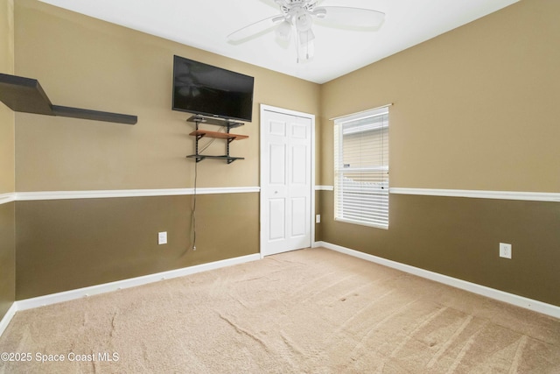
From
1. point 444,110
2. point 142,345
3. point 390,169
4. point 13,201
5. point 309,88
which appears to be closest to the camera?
point 142,345

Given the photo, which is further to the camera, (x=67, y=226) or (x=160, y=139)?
(x=160, y=139)

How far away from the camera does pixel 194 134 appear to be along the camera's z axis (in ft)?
9.50

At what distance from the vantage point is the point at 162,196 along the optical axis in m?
2.77

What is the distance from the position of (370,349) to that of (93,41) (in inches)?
133

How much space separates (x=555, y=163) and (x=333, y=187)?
2.32 meters

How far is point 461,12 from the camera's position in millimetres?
2346

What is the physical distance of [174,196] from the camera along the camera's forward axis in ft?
9.34

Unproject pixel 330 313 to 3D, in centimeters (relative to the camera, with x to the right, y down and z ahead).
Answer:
(40, 101, 210)

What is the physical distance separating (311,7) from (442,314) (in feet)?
8.16

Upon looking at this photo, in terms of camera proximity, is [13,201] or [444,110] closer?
[13,201]

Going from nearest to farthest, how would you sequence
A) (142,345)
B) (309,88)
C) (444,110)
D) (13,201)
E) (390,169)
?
(142,345)
(13,201)
(444,110)
(390,169)
(309,88)

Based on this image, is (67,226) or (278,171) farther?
(278,171)

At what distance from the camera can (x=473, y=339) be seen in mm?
1767

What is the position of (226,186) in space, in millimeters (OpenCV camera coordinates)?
(-657, -11, 3209)

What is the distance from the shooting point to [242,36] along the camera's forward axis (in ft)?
6.81

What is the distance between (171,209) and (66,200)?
887mm

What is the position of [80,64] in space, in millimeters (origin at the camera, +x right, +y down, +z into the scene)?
(-1797, -1101, 2363)

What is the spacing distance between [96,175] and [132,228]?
59cm

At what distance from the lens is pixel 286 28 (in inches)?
76.6

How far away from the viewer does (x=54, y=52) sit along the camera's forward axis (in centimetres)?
226

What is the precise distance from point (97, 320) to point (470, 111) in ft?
12.0

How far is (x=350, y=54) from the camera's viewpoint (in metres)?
3.13
